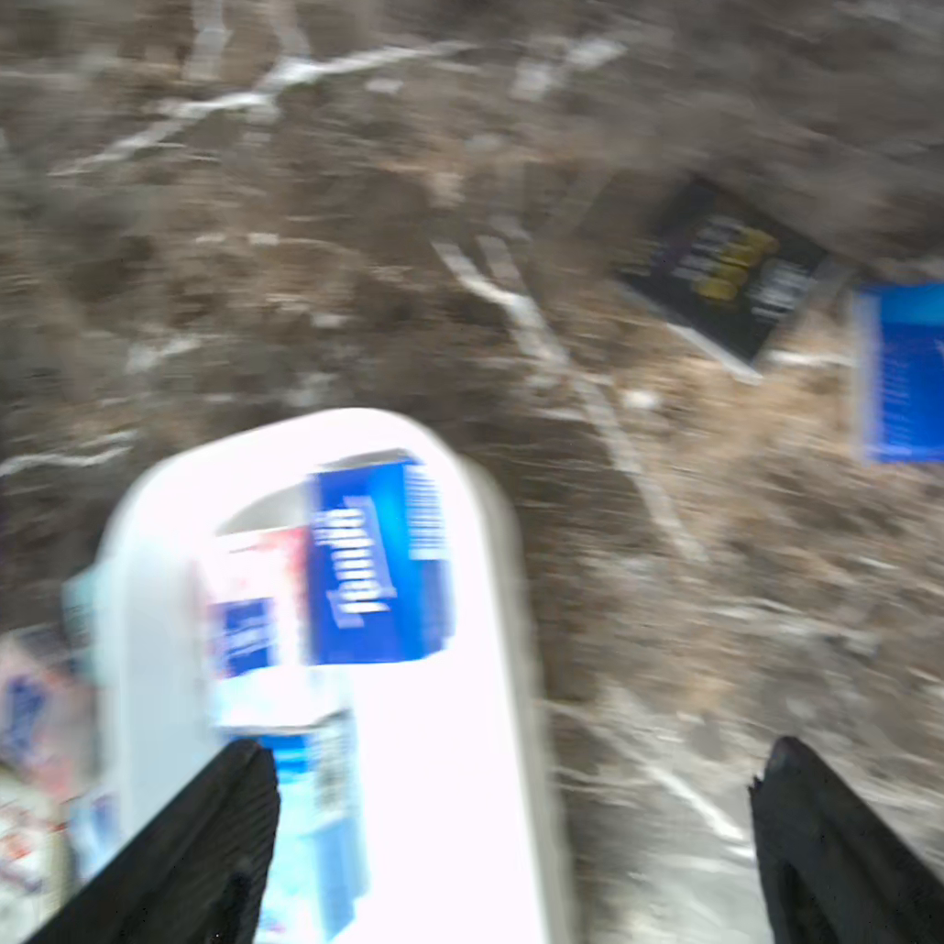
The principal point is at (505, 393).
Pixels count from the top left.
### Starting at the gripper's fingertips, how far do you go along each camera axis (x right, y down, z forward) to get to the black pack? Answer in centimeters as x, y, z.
(7.4, -9.6, 12.2)

